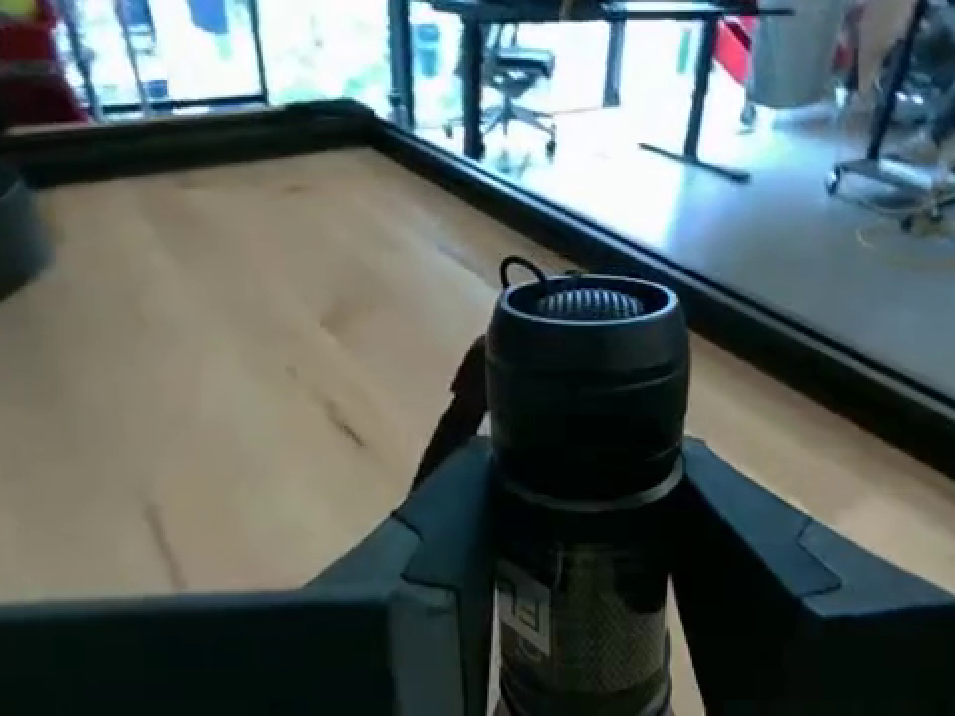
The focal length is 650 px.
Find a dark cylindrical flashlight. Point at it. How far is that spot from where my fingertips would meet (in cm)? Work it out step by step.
Where the fingertips would meet: at (594, 470), depth ≈ 10.9 cm
Dark cylindrical flashlight: at (587, 331), depth ≈ 8.0 cm
Forward = object depth - fingertip depth = 8.0 - 10.9 = -2.9 cm
Right of the fingertips ≈ -0.4 cm
Down from the fingertips ≈ -2.2 cm
Straight-line distance = √(forward² + right² + down²) = √((-2.9)² + (-0.4)² + (-2.2)²) = 3.7 cm
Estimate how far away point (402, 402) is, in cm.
24.6
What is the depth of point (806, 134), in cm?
405.2
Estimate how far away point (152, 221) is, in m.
0.387
